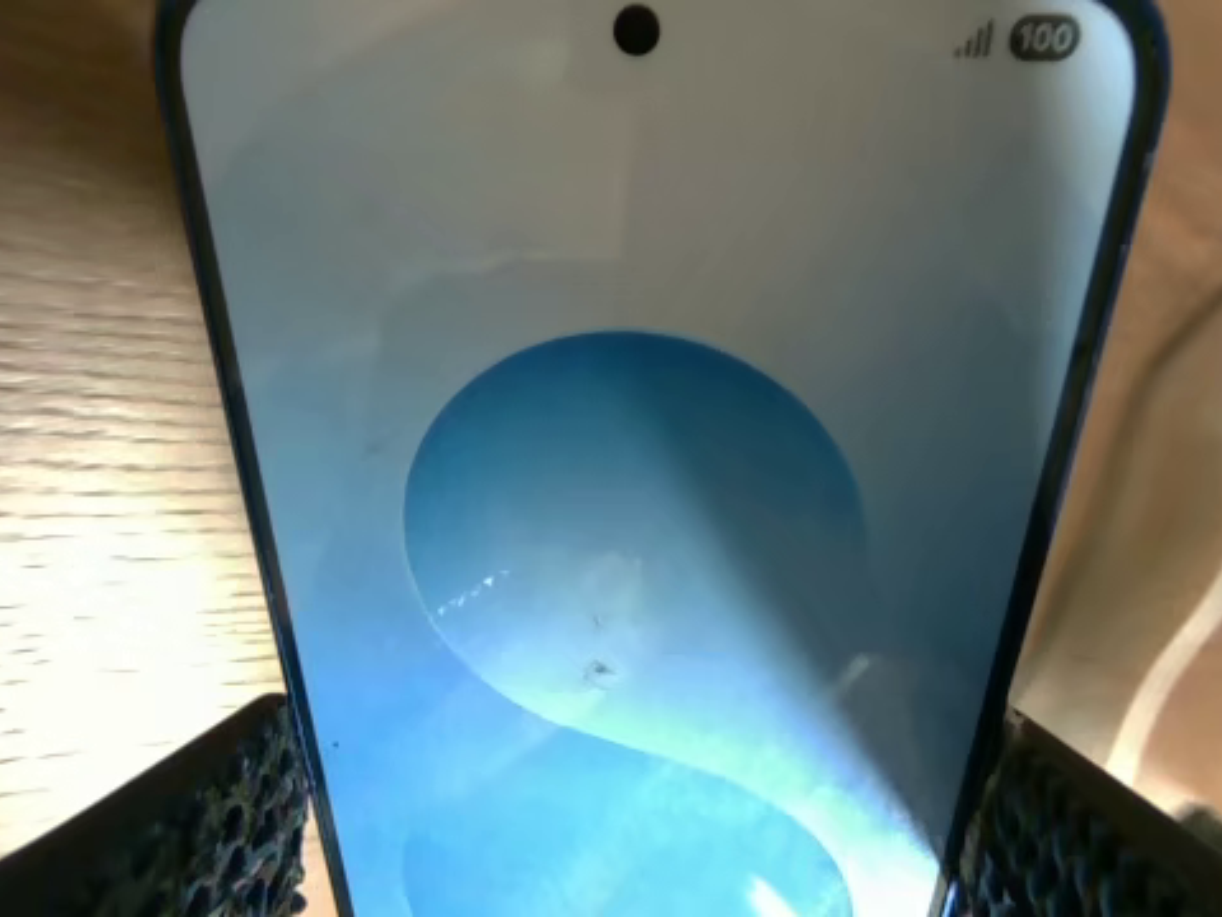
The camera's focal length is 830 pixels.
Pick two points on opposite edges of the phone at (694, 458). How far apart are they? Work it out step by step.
True span: about 7.3 cm
Edge pixels: (240, 458), (1067, 458)
Apparent span = 1067 - 240 = 827 px
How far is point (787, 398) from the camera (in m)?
0.070
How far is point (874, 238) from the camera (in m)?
0.065
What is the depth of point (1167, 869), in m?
0.061
